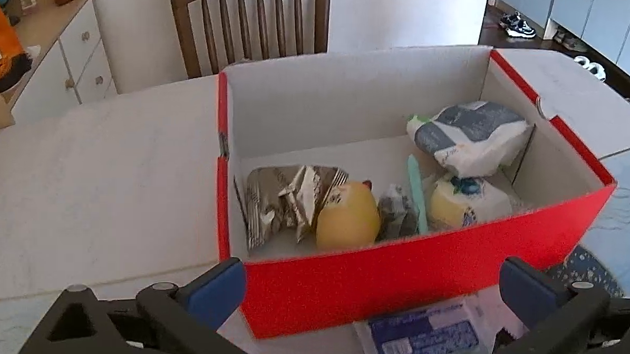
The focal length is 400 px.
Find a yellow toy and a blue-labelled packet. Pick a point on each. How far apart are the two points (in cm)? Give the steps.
Yellow toy: pixel (349, 218), depth ≈ 29.4 cm
Blue-labelled packet: pixel (424, 336), depth ≈ 26.1 cm
Gap in the image plane ≈ 9.9 cm
Depth gap = 29.4 - 26.1 = 3.3 cm
Total distance = sqrt(gap in the image plane^2 + depth gap^2) = sqrt(9.9^2 + 3.3^2) = 10.4 cm
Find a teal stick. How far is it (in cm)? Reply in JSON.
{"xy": [416, 193], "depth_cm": 34.4}
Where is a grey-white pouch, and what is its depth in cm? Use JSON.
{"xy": [469, 137], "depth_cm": 35.5}
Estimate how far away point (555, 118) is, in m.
0.314
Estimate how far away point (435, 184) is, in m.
0.355
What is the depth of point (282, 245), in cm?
32.0
